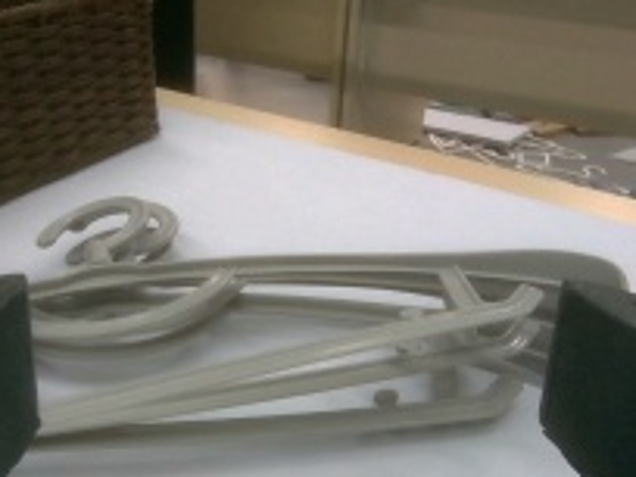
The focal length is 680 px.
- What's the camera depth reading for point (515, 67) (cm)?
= 174.7
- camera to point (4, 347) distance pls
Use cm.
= 8.3
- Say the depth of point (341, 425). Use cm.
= 27.1
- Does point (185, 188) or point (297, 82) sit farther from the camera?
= point (297, 82)
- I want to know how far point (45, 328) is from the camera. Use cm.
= 29.6
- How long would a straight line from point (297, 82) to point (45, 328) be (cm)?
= 183.7
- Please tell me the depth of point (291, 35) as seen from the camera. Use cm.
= 197.8
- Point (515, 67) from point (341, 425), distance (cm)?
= 162.3
